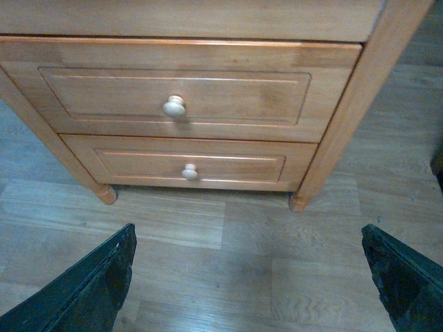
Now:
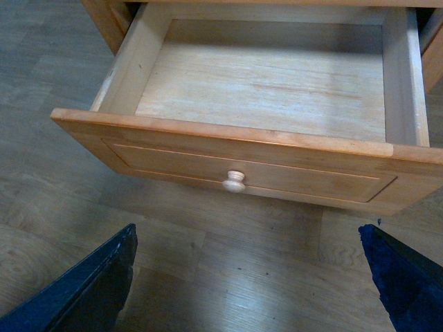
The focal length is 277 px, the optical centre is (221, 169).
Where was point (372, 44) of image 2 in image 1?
hidden
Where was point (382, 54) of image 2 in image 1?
hidden
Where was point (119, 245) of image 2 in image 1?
on the gripper
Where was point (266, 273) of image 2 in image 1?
out of view
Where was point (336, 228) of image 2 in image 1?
[288, 277]
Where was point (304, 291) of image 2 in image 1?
out of view
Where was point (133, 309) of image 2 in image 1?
out of view
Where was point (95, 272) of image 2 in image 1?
on the gripper
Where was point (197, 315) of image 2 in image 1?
out of view
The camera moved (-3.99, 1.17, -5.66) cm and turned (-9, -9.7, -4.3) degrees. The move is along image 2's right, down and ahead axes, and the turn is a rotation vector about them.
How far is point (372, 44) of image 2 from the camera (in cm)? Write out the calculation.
Same point in image 1: hidden, so can't triangulate
Depth by eye ~ 38.6 cm
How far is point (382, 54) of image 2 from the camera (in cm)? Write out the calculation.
Same point in image 1: hidden, so can't triangulate
Depth by eye ~ 37.5 cm
